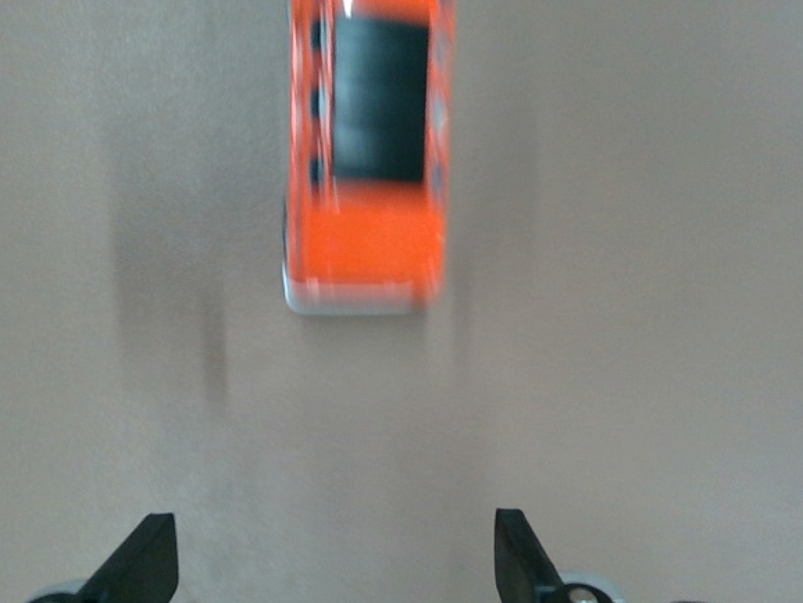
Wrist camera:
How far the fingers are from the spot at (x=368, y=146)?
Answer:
113 millimeters
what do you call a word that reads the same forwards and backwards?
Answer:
a word like that is called a palindrome.
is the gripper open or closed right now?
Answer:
the gripper is open, with a wide gap between its fingers.
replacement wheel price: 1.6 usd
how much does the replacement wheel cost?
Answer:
the replacement wheel costs 1.6 usd.
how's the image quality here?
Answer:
blurry, with soft, dim lighting
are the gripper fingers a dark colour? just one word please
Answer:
yes
